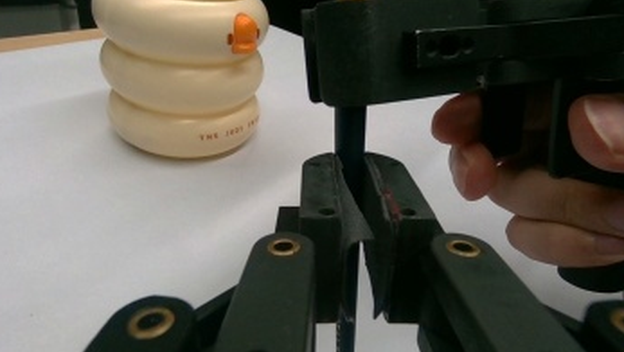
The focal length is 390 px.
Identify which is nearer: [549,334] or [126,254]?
[549,334]

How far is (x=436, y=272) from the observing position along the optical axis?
0.067 m

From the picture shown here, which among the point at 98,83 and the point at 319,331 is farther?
the point at 98,83

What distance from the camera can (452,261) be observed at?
0.066m

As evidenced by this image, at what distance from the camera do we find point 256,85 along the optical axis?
0.843 feet

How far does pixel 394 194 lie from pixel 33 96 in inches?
12.73

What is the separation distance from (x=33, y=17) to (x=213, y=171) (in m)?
1.675

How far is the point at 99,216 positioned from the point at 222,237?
0.215 ft

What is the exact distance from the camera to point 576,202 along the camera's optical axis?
134mm

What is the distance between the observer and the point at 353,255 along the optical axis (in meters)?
0.088

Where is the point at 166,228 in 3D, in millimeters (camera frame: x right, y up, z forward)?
(-77, -28, 207)

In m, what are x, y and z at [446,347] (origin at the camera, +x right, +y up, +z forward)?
(0.023, -0.029, 0.066)

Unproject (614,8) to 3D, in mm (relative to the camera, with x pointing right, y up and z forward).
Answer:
(73, 40, 93)

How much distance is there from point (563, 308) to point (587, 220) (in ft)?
0.323

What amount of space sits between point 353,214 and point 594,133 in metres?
0.071

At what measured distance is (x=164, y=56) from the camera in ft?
0.704

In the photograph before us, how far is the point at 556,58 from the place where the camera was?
0.095m

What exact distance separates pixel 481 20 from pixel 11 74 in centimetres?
37.2

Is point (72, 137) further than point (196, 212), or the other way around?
point (72, 137)

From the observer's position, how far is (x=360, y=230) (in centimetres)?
8.4

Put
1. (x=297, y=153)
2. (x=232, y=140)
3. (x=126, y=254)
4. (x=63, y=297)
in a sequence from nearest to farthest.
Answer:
(x=63, y=297)
(x=126, y=254)
(x=232, y=140)
(x=297, y=153)

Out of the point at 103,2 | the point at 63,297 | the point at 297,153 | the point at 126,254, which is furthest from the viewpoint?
the point at 297,153

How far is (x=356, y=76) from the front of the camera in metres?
0.089
